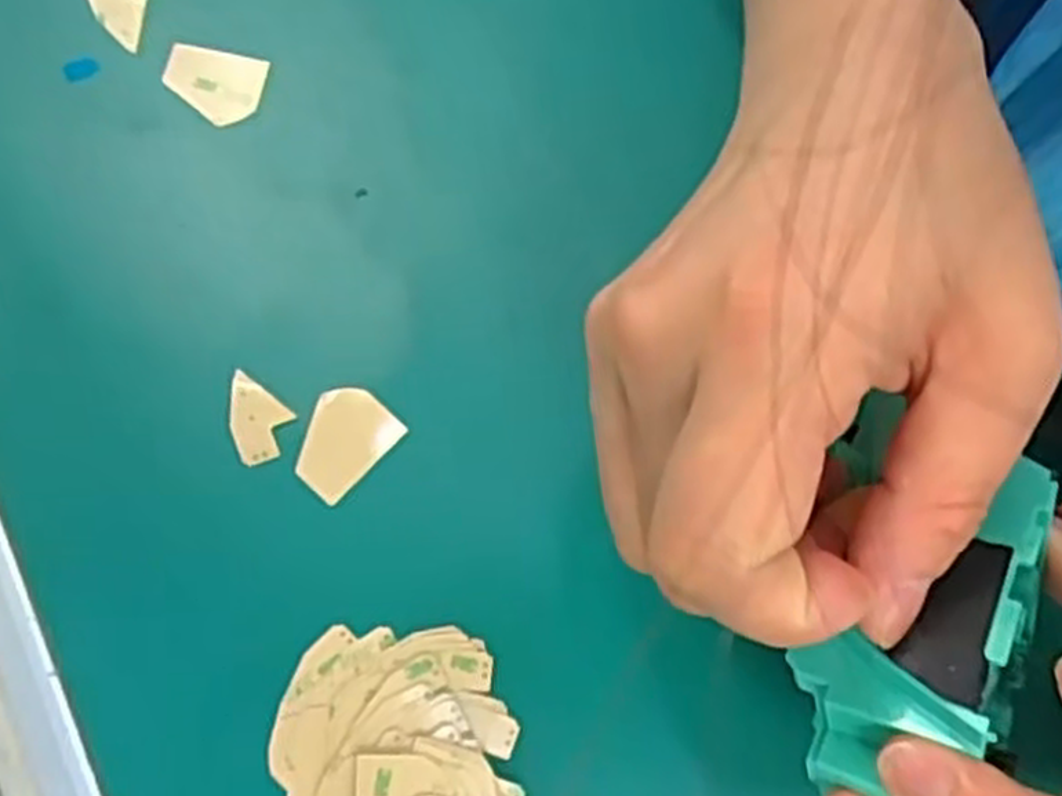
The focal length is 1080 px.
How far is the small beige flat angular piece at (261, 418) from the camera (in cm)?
29.8
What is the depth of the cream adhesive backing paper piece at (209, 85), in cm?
32.6
